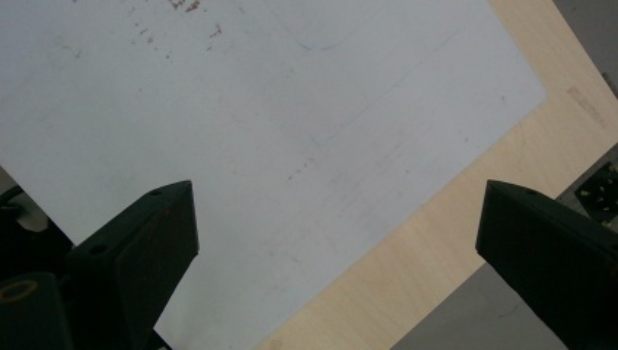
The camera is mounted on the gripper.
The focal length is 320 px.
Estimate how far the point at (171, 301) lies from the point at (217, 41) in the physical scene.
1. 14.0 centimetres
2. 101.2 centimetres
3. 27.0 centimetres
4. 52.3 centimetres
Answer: 3.
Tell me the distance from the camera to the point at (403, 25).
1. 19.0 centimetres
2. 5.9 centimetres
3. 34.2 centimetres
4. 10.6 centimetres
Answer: 3.
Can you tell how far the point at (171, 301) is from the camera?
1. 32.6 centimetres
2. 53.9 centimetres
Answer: 1.
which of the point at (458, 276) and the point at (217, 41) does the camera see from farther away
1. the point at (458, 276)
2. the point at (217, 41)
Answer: 1.
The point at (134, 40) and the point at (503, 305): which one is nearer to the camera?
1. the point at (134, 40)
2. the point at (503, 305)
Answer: 1.
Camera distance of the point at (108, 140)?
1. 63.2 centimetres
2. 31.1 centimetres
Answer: 2.
